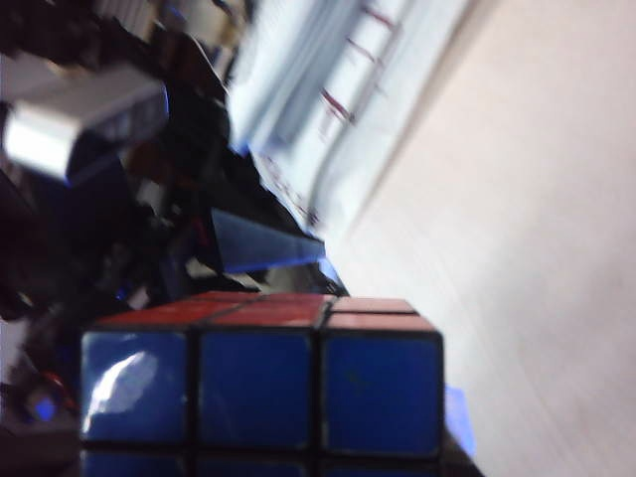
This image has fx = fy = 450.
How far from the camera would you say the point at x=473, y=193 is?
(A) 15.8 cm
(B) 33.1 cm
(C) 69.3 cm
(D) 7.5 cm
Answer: (B) 33.1 cm
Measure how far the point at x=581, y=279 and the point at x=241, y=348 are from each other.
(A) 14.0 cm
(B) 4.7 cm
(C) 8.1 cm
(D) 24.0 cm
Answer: (D) 24.0 cm
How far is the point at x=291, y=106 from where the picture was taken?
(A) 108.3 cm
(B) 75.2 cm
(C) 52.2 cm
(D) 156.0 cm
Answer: (C) 52.2 cm
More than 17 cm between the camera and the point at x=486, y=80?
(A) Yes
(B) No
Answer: (A) Yes
